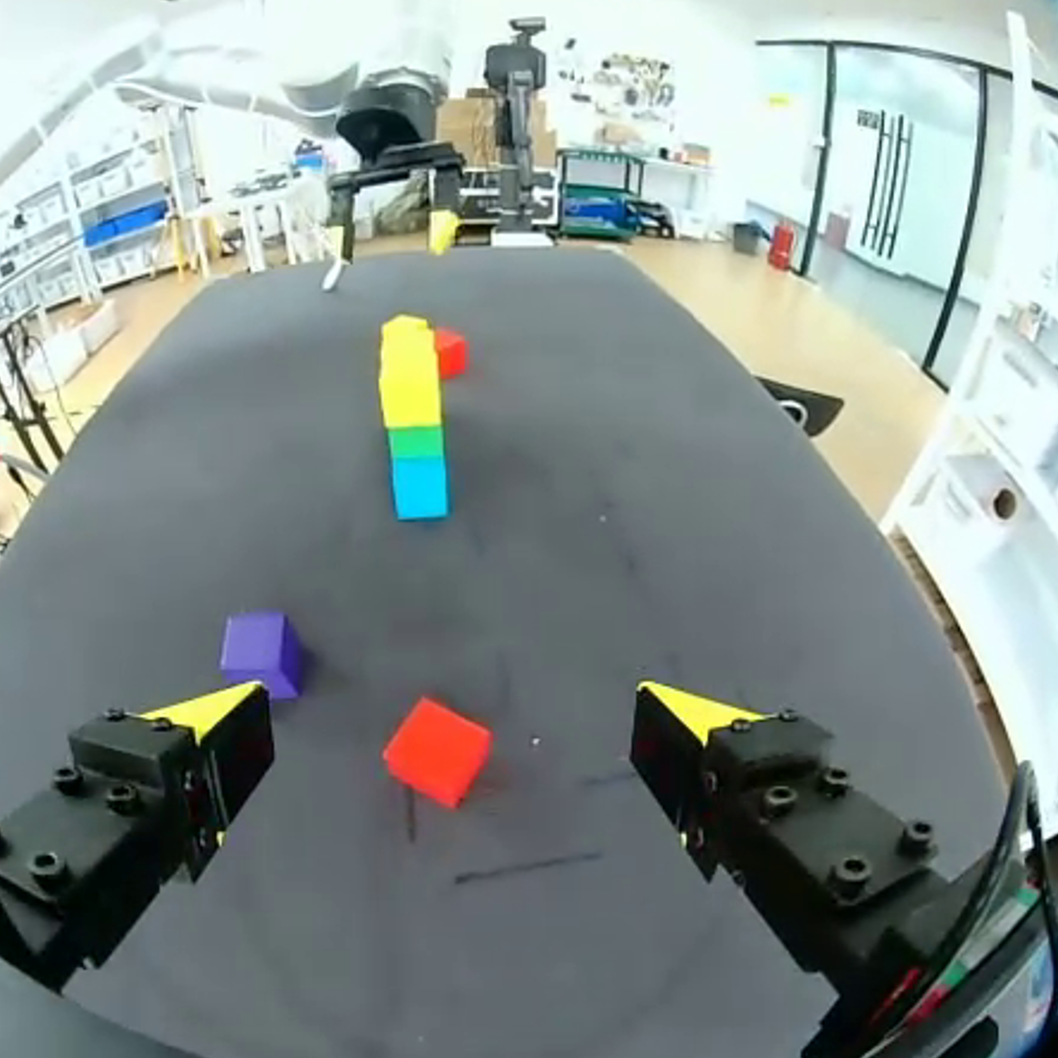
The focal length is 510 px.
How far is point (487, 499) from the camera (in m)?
0.312
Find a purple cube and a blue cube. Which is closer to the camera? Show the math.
Purple cube: at (260, 651), depth ≈ 20.1 cm
Blue cube: at (420, 494), depth ≈ 29.1 cm
Comparison: 20.1 < 29.1
Closer: purple cube
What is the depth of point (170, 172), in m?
3.083
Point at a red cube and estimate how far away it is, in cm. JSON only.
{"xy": [437, 751], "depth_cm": 17.2}
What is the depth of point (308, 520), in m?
0.301
